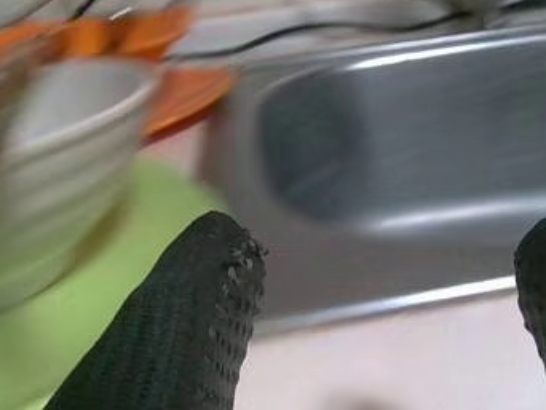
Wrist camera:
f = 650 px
Input: Looking at this photo, is the spot at pixel column 334, row 131 or the spot at pixel column 197, row 295 farther from where the picture was taken?
Output: spot at pixel column 334, row 131
Input: how far away is the spot at pixel column 147, row 287 from the camera in this shot
In centimeters, please. Just the number.
Output: 8.2
Input: Is the spot at pixel column 401, row 137 out past 100 centimetres from the camera? Answer yes or no.
Output: No.
